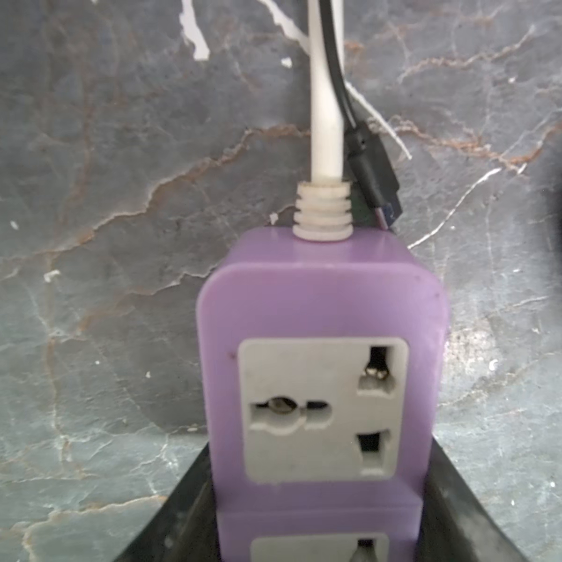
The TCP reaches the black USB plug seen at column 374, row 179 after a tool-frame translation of 13 millimetres right, 72 millimetres up and 14 millimetres forward.
